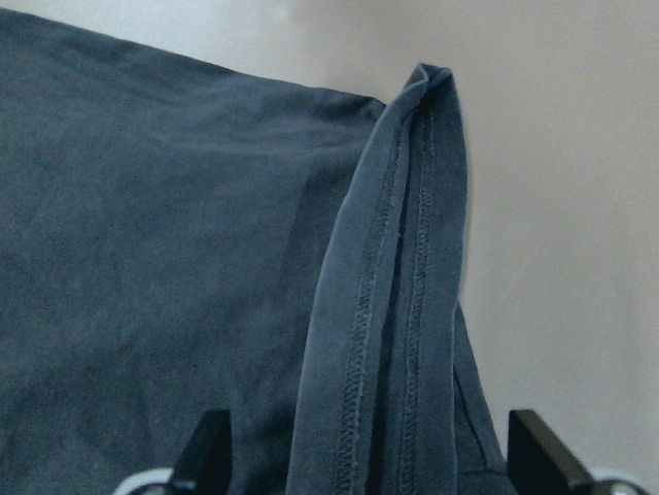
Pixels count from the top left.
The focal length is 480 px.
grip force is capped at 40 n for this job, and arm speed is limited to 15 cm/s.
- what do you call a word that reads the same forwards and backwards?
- a palindrome
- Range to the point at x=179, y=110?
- 25.0cm
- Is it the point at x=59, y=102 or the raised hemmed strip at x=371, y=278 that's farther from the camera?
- The point at x=59, y=102
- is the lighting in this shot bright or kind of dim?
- kind of dim
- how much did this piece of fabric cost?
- can't tell from the photo
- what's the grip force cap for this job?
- the grip force is capped at 40 n.
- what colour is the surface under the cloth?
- it's a pale greyish beige.
